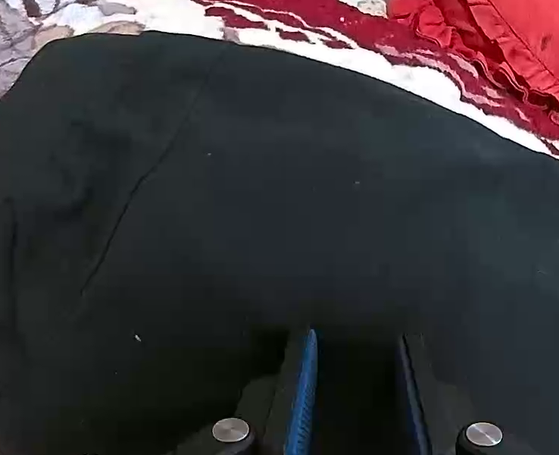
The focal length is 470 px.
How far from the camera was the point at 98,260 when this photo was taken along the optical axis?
115mm

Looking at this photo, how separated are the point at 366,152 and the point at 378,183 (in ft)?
0.042

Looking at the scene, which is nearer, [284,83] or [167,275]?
[167,275]

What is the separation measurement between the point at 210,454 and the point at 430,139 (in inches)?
5.54

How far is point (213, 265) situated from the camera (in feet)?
0.395

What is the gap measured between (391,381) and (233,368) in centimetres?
4.2

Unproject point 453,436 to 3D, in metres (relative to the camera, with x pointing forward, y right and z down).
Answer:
(0.074, 0.030, 0.038)

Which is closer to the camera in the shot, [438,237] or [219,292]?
[219,292]

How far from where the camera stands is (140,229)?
0.121 m

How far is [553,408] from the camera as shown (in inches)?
4.73

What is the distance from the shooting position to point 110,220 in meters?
0.120

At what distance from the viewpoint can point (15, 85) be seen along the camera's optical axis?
0.466ft

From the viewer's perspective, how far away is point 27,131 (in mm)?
130

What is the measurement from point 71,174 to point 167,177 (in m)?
0.029

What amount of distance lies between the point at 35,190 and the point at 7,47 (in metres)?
0.161

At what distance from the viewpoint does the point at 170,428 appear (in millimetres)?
100

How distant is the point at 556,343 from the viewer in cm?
13.3

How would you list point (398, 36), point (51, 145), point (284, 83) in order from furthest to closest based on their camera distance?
point (398, 36) → point (284, 83) → point (51, 145)

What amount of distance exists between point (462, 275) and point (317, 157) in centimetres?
5.9

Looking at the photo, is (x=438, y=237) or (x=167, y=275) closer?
(x=167, y=275)

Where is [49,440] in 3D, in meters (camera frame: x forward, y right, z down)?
(0.094, -0.057, 0.049)

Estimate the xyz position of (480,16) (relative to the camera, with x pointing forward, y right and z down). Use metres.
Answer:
(0.323, 0.156, -0.172)

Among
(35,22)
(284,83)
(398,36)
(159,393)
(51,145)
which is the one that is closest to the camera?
(159,393)
